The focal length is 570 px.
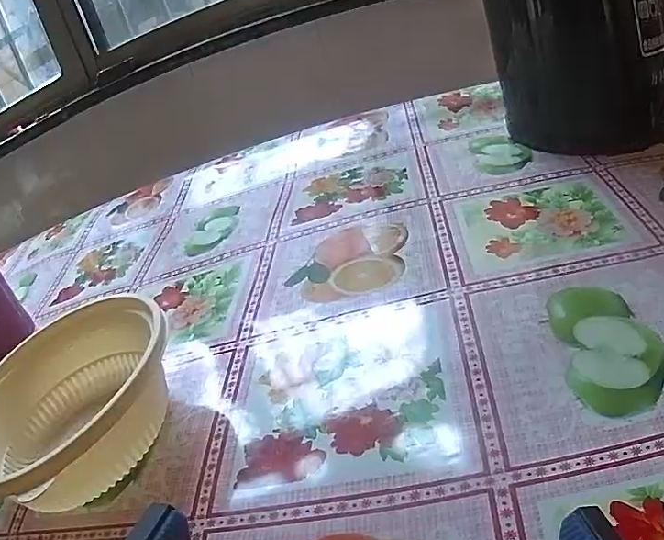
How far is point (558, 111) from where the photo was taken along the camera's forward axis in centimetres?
38.8

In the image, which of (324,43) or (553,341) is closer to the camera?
(553,341)

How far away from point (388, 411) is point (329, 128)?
423mm

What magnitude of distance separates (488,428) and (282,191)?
337 mm

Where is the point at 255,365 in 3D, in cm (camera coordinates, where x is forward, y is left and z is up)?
(29.3, 4.1, -4.9)

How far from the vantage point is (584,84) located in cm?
36.6

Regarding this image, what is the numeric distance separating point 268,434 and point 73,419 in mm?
141

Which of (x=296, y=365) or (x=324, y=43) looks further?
(x=324, y=43)

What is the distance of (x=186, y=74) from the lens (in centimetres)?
116.2

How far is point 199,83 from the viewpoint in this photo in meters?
1.169

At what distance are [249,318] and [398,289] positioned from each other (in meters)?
0.091

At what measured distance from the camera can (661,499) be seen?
0.512ft

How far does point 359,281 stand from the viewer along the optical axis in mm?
332

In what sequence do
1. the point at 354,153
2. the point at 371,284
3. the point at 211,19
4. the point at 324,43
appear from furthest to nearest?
the point at 211,19, the point at 324,43, the point at 354,153, the point at 371,284

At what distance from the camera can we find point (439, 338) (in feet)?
0.871

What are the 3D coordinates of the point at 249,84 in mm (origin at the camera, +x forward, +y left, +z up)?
(1170, 181, 405)

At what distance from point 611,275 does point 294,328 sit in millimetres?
172

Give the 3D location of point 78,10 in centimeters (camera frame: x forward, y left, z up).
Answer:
(120.8, 63.2, 66.7)

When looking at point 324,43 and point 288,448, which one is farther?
point 324,43

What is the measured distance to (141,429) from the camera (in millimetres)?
245

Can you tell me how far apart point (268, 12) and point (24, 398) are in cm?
113.6

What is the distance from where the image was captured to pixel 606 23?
1.106 feet

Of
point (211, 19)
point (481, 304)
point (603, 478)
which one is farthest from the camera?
point (211, 19)
